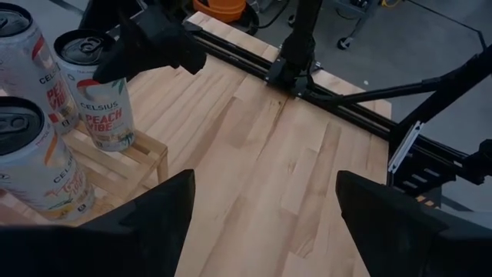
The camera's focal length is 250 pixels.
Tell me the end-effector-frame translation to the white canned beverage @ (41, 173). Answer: 179 mm left; 38 mm down; 83 mm forward
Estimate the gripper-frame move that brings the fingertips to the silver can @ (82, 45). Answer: 170 mm left; 61 mm up; 158 mm forward
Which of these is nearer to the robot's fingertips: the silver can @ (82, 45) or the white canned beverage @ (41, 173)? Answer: white canned beverage
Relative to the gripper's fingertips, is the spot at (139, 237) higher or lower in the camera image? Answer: lower
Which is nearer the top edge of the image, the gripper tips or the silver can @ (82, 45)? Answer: the silver can @ (82, 45)
